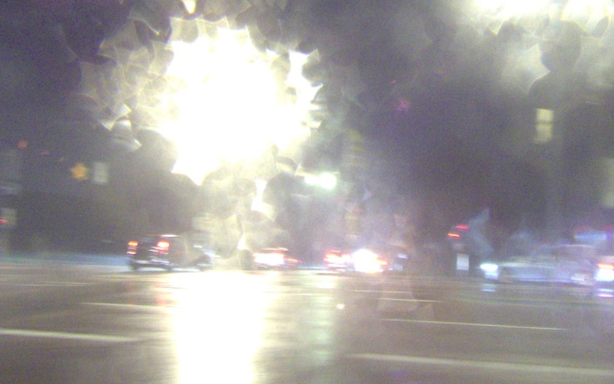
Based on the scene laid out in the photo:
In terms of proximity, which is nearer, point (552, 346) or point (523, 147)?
point (552, 346)

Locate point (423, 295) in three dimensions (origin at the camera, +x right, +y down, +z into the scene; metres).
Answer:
(2.82, 2.40, 13.08)

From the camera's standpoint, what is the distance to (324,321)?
9036 mm

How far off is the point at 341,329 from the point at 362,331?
1.16 feet

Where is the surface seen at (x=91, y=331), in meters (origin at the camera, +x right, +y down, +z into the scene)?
(-3.03, 1.89, 7.63)

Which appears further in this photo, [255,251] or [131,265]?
[255,251]

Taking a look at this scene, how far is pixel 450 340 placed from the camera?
301 inches

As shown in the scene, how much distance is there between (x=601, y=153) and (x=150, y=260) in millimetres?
15135

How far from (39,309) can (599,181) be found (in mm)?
12785

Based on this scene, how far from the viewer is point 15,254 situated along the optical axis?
43687mm

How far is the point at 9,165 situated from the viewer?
121 feet

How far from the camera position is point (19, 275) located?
1605 cm

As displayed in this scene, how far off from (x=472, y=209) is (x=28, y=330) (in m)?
37.1

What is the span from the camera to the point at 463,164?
4131cm

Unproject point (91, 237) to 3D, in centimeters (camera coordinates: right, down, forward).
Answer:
(-2648, 544, 6772)

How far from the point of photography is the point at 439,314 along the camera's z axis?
33.6ft

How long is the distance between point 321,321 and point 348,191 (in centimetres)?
1870

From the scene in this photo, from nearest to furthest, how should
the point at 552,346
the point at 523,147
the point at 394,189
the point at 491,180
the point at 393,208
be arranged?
1. the point at 552,346
2. the point at 491,180
3. the point at 523,147
4. the point at 393,208
5. the point at 394,189

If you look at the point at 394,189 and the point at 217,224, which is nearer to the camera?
the point at 217,224

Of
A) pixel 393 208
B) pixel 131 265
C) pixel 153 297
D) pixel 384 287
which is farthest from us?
pixel 393 208

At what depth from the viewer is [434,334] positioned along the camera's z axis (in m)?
8.03

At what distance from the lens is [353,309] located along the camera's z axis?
411 inches

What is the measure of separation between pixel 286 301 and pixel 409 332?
384cm
